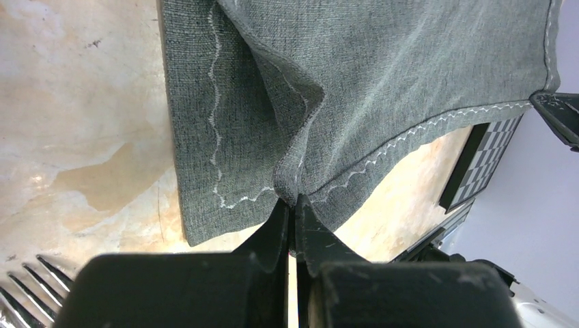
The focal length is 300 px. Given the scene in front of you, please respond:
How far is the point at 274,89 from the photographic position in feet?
0.481

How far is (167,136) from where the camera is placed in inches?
5.42

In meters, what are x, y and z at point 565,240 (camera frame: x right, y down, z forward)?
(0.629, 0.178, 0.678)

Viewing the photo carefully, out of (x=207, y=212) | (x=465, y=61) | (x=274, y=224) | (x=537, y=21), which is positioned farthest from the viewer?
(x=537, y=21)

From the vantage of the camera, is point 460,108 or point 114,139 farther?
point 460,108

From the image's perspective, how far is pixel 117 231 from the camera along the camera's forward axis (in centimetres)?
14.0

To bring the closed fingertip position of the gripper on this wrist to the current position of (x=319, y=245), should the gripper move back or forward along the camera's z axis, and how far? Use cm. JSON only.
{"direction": "back", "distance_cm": 6.5}

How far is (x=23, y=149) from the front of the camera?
0.103m

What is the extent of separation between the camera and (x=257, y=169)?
181 mm

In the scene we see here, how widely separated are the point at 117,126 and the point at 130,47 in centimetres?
3.2

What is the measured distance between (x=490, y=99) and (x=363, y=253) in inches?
9.63

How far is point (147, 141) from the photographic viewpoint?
0.434 feet

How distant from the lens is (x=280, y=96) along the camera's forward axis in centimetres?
14.7

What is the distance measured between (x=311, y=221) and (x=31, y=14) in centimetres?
11.1

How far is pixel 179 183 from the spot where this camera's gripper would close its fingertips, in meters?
0.060

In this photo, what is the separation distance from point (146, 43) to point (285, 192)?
0.083 metres

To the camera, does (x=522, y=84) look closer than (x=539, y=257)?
Yes

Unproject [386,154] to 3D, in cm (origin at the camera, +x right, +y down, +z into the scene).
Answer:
(7.6, -0.8, 24.5)

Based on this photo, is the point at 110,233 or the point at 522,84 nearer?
the point at 110,233

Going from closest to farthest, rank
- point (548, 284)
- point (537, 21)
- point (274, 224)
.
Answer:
point (274, 224) < point (537, 21) < point (548, 284)

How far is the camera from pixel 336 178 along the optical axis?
218mm

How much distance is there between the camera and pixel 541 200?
695 mm

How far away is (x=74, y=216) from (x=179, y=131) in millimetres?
57

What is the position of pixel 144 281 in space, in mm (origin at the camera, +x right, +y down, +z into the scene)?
(-16, 13, 32)

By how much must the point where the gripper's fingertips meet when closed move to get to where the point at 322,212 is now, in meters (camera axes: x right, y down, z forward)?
(0.021, 0.016, 0.066)

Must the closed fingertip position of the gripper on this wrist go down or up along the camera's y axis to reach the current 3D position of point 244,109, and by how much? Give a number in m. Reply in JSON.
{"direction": "up", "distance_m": 0.048}

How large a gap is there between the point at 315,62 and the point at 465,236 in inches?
33.64
